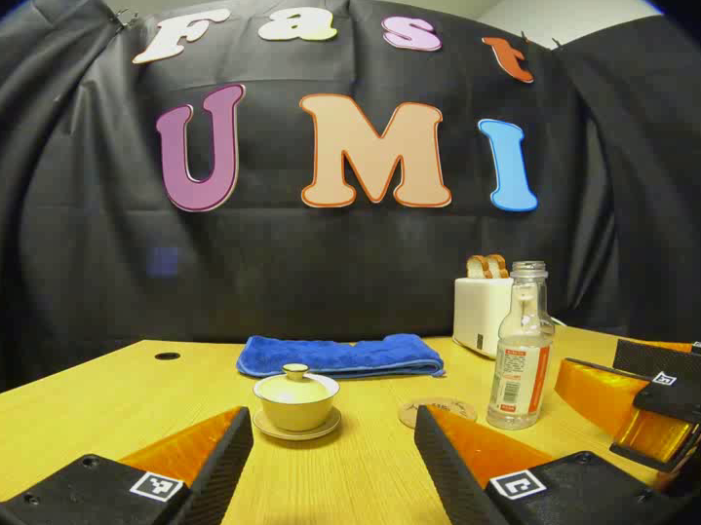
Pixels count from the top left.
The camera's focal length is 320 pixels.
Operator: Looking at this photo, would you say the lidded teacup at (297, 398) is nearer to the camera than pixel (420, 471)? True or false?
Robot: false
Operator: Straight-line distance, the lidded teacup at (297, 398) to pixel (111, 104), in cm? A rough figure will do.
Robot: approximately 93 cm
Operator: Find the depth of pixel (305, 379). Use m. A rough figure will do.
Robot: approximately 0.28 m
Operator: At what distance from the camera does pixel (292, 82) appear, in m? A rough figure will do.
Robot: approximately 0.62 m
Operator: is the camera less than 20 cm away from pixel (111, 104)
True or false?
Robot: false
